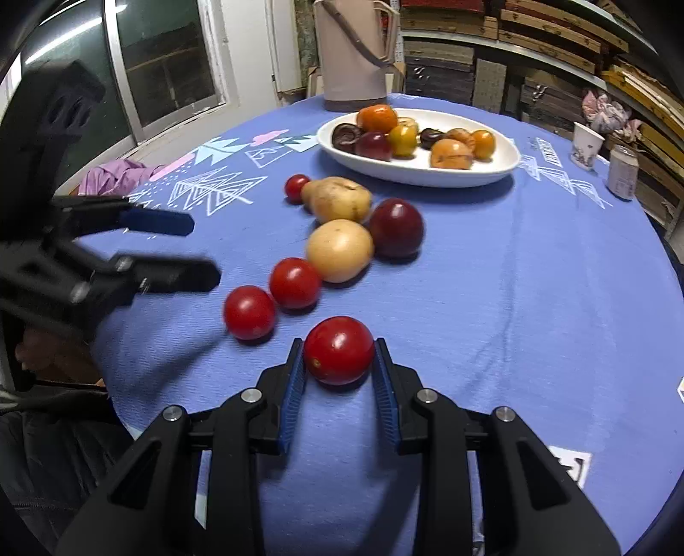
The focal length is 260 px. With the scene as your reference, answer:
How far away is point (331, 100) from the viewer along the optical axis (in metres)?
0.51

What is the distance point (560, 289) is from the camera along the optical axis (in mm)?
145

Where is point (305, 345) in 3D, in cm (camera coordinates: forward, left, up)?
(11.2, 1.4, -2.8)

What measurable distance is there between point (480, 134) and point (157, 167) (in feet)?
3.04

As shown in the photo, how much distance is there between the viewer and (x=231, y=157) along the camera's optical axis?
0.37 metres

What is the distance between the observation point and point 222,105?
3.851ft

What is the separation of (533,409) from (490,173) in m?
0.20

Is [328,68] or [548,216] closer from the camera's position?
[548,216]

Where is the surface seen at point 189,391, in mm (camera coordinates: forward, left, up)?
(123, 84, -62)

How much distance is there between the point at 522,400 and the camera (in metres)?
0.10

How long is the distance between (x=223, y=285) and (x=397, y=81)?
152.8cm

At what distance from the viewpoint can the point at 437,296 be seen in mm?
156

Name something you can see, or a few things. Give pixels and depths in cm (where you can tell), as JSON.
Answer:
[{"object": "dark plum", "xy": [395, 226], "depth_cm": 16.1}, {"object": "white plate", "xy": [504, 165]}, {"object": "small jar", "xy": [622, 170]}, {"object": "purple cloth", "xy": [116, 175]}, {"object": "small red tomato", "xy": [296, 187], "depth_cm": 23.1}, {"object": "paper cup", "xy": [586, 145]}]

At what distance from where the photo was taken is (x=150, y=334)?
15.1 centimetres

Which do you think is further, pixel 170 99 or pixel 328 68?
pixel 170 99

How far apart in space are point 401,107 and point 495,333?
58.7 centimetres

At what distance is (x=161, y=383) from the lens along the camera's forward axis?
0.12 meters

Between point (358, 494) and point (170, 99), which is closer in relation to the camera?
point (358, 494)
